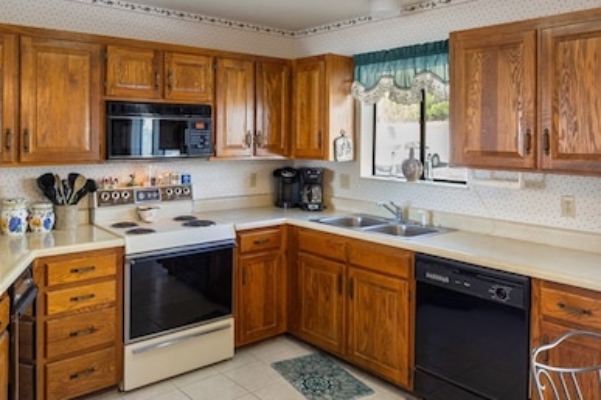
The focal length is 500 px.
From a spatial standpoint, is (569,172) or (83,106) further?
(83,106)

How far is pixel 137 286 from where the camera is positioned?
299 cm

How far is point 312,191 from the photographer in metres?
4.21

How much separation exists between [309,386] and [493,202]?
5.26 feet

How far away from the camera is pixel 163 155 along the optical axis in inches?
133

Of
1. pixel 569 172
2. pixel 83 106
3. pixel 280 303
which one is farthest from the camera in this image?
pixel 280 303

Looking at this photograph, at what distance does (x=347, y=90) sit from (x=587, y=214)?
6.09 ft

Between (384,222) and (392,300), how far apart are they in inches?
31.1

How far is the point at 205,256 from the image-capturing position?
3.28m

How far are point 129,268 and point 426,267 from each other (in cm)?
170

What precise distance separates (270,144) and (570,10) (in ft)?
7.15

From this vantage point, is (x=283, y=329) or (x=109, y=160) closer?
(x=109, y=160)

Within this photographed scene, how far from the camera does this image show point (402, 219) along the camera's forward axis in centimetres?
367

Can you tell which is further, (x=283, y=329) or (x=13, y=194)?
(x=283, y=329)

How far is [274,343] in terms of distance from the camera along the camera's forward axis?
3.79 m

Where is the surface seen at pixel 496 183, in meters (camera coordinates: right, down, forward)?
(1.18, -0.11, 3.15)

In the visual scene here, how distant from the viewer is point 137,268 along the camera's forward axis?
2.97 metres

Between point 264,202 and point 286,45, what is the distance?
1.43m

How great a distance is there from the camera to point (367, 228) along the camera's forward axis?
142 inches

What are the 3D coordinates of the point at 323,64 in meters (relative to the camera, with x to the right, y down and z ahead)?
(0.17, -1.04, 3.80)

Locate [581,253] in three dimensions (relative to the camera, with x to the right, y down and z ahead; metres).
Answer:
(1.47, 0.27, 2.80)

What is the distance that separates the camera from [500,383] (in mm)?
2644

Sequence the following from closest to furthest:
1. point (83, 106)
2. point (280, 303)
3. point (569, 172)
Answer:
point (569, 172), point (83, 106), point (280, 303)
